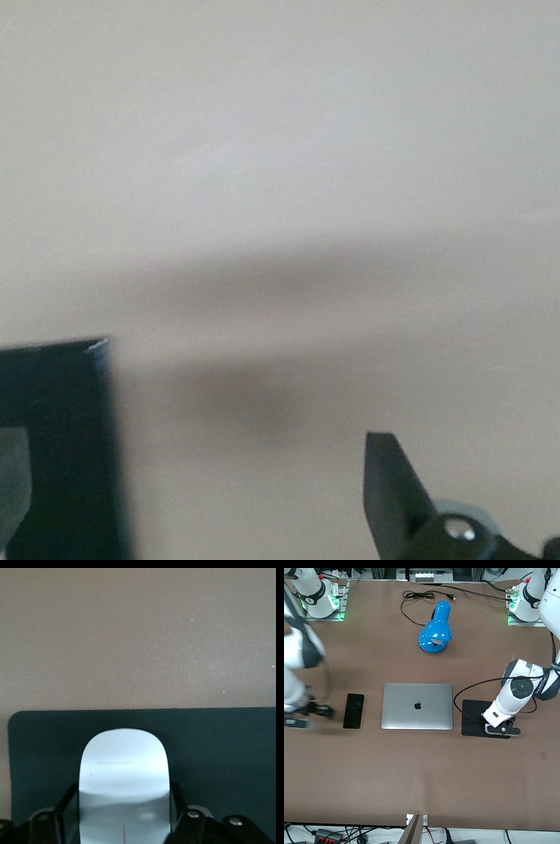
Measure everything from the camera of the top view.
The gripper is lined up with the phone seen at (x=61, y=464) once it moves 8.6 cm left and 8.3 cm down.
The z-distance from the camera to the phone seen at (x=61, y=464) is 31.4 cm.
